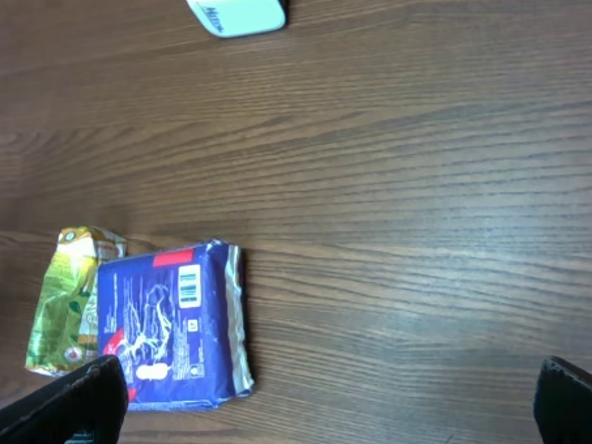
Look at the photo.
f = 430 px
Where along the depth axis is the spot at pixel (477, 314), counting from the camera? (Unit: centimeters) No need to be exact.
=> Roughly 31 centimeters from the viewpoint.
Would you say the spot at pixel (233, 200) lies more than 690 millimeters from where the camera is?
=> no
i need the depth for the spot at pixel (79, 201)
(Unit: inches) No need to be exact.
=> Estimated at 19 inches.
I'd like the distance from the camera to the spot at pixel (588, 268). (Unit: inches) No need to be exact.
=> About 11 inches.
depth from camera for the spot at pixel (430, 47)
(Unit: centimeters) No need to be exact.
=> Close to 36 centimeters.
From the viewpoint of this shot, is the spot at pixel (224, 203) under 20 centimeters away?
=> no
